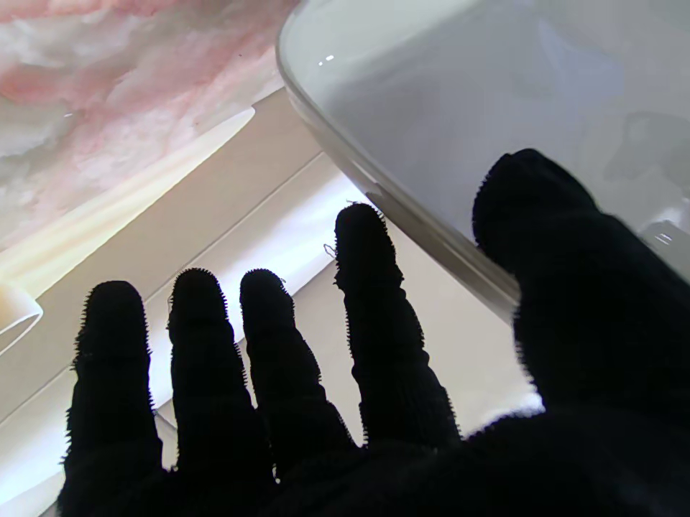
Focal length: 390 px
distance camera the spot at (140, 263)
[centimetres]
31.5 centimetres

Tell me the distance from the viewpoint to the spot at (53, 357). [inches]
11.3 inches

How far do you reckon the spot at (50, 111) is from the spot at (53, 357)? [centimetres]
19.2 centimetres

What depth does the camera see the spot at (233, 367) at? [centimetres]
10.4 centimetres

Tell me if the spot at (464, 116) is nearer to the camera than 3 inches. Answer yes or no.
no

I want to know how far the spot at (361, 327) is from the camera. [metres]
0.112 metres

